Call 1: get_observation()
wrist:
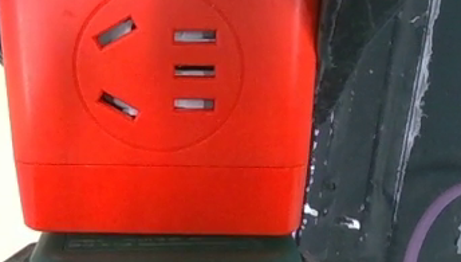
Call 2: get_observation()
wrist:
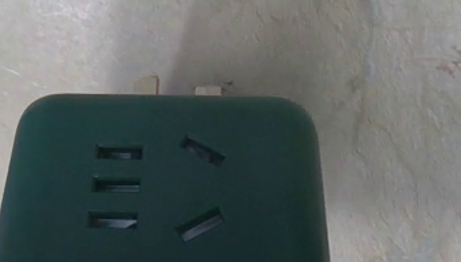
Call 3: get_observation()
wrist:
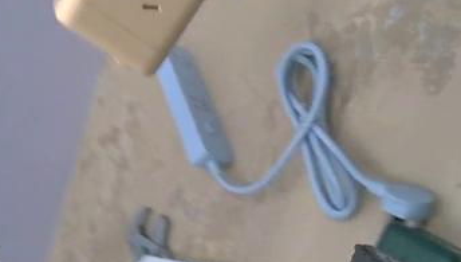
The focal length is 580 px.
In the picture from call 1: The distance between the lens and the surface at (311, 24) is 10.4 cm.
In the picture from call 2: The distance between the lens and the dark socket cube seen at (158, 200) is 9.1 cm.
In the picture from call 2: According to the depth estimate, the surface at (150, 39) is 15.0 cm from the camera.
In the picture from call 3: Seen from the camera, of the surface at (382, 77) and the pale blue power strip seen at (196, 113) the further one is the pale blue power strip seen at (196, 113).
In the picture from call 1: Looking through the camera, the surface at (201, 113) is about 10.9 cm away.
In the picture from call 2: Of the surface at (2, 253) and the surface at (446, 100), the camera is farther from the surface at (446, 100).
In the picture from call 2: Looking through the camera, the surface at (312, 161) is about 9.8 cm away.
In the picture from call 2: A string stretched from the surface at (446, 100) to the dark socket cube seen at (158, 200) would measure 8.5 cm.
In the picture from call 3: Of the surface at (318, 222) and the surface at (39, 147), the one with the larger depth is the surface at (39, 147).
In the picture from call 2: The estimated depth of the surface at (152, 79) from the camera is 15.5 cm.
